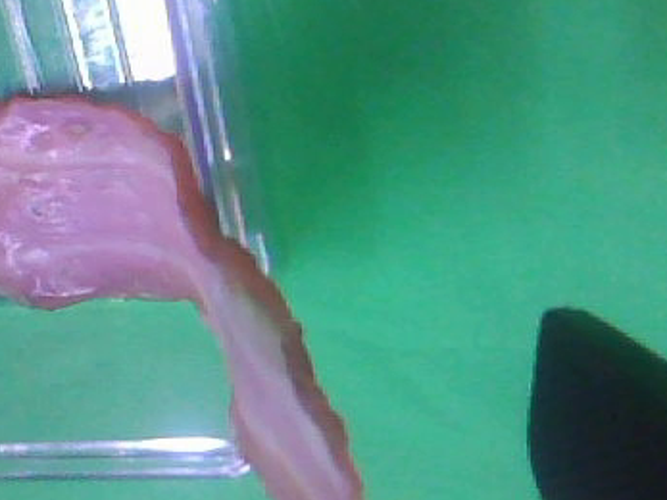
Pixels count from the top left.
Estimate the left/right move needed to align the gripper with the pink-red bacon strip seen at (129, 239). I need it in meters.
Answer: 0.014 m to the left
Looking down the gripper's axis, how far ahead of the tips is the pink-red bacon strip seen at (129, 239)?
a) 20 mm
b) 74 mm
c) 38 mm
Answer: b)
